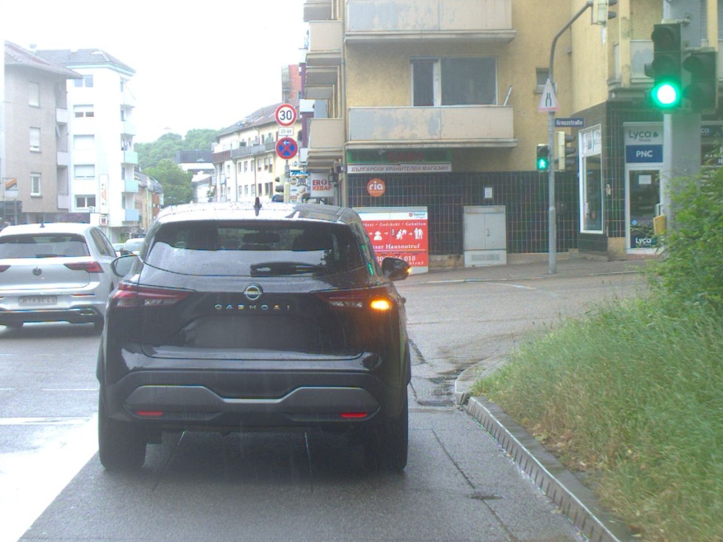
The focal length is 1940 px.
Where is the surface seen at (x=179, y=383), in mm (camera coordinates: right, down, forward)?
(-986, 607, 10479)

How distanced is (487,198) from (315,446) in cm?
4214

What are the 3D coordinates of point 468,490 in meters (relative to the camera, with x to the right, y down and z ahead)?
(0.59, 1.21, 10.79)

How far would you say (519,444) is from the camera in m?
12.8

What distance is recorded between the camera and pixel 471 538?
30.9ft

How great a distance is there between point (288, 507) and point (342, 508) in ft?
0.96

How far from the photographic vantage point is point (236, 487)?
10.5 meters

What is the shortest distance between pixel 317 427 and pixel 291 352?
0.43m

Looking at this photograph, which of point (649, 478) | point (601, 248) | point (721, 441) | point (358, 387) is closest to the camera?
point (721, 441)

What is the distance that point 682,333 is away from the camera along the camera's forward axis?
40.9ft

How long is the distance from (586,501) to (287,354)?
186cm

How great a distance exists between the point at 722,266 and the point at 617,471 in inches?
136

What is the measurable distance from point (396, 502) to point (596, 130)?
1610 inches

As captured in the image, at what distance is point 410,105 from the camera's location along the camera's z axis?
5096 cm

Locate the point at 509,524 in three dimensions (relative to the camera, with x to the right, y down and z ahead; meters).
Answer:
(0.75, 1.27, 9.80)

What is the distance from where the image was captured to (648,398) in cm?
1136

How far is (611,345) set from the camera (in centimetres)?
1238

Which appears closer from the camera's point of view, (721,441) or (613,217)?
(721,441)

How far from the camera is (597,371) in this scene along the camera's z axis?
40.6ft

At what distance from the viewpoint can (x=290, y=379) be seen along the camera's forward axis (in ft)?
34.6

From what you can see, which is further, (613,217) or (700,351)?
(613,217)

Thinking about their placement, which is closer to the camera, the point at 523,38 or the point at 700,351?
the point at 700,351

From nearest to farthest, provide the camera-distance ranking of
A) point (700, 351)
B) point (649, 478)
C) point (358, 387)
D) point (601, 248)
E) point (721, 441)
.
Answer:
point (721, 441), point (649, 478), point (358, 387), point (700, 351), point (601, 248)
